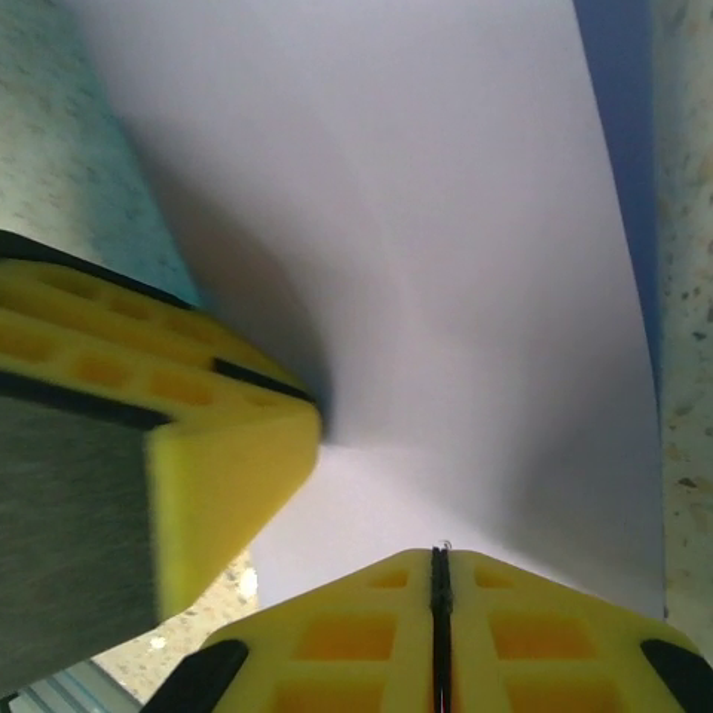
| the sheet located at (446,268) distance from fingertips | 0.05 m |
